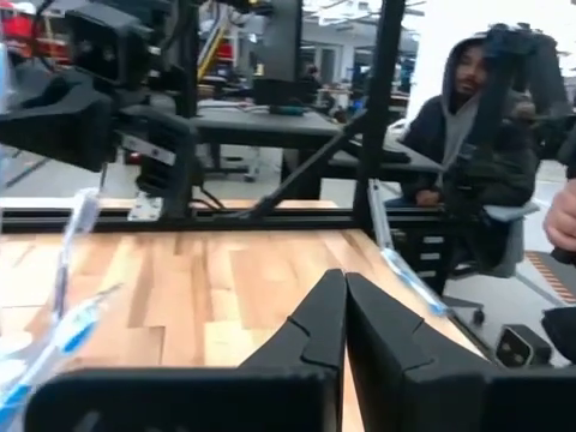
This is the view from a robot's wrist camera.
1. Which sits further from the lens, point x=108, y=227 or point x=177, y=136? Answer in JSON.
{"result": "point x=108, y=227"}
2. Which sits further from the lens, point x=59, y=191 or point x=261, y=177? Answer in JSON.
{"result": "point x=261, y=177"}
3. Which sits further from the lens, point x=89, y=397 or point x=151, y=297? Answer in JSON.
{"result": "point x=151, y=297"}
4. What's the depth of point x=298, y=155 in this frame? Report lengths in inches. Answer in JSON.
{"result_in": 44.5}
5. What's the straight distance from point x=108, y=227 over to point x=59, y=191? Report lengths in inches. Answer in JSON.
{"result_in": 113.9}
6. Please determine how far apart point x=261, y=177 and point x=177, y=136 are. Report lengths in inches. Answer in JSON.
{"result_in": 139.2}
